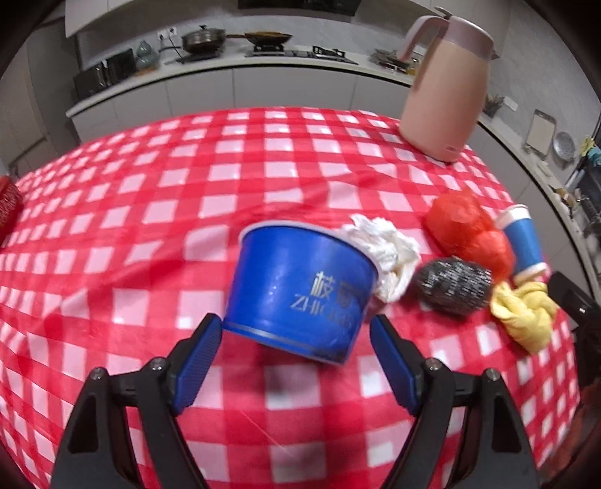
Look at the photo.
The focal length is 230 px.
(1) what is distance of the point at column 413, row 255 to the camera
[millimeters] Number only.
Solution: 142
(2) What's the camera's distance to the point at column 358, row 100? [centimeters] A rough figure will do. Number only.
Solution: 125
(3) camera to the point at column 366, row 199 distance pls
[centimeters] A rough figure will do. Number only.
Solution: 23
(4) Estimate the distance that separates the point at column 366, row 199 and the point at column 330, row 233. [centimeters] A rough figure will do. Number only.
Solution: 15
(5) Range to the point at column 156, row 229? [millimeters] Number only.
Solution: 190
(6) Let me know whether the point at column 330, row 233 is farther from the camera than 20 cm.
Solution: no
